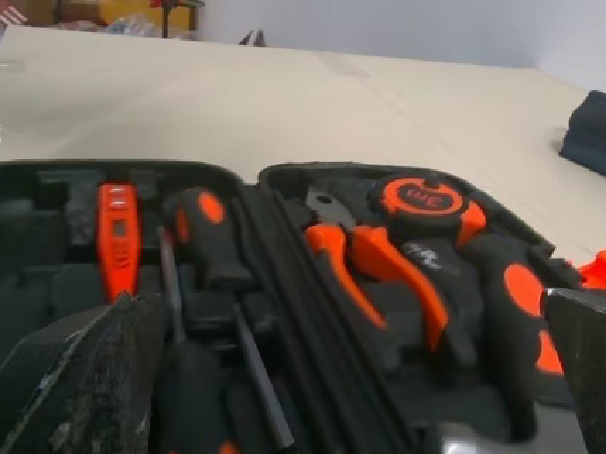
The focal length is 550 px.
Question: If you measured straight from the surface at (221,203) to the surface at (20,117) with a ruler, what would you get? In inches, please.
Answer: 9 inches.

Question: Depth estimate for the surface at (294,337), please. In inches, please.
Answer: 8 inches.

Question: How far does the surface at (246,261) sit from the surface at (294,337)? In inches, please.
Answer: 2 inches.

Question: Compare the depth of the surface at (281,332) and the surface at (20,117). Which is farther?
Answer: The surface at (20,117).

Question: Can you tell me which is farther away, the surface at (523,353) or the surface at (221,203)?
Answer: The surface at (221,203).

